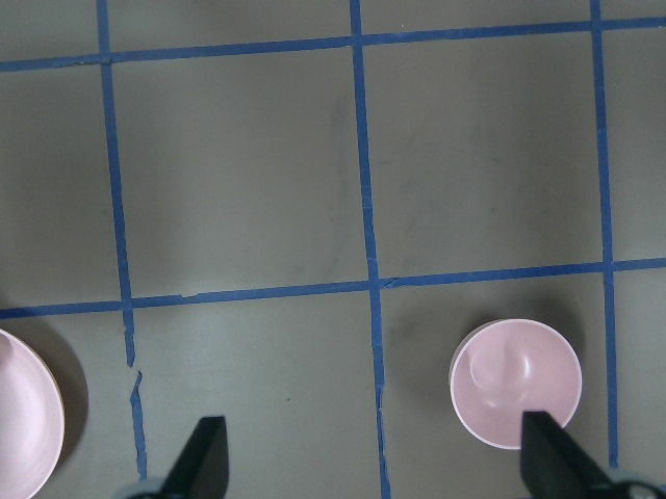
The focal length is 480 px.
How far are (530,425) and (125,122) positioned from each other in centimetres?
44.5

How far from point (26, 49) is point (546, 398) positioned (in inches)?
23.44

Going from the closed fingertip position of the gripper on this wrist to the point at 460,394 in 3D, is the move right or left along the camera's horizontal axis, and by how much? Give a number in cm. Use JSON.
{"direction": "right", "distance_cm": 10.8}

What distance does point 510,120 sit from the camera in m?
0.470

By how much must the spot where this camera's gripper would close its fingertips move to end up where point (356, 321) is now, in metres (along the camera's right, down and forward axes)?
(0.010, 0.012, 0.317)

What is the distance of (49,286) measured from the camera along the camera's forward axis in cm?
46.7

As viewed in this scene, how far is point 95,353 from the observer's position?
472mm

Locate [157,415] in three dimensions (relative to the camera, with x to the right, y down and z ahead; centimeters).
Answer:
(-17.5, 16.3, 47.8)

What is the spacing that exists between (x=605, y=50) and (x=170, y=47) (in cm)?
41.9

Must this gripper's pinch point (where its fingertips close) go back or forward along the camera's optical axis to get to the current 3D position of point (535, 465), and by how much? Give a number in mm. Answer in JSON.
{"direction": "back", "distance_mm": 25}

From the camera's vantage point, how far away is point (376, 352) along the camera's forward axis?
1.576 feet

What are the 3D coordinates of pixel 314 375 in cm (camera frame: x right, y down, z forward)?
(-1.9, 12.4, 48.0)

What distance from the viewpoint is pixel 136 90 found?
45.8 centimetres

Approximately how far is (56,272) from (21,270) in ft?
0.112

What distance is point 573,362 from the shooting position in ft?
1.427

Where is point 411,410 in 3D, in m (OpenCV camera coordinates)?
(0.078, 0.160, 0.485)

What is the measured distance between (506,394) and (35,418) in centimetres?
46.4

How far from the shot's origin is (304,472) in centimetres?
48.5

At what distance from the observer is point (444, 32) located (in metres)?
0.463

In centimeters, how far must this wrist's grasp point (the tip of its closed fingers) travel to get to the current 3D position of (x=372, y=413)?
34.1

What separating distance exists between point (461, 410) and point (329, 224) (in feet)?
0.704

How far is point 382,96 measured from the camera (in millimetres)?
465
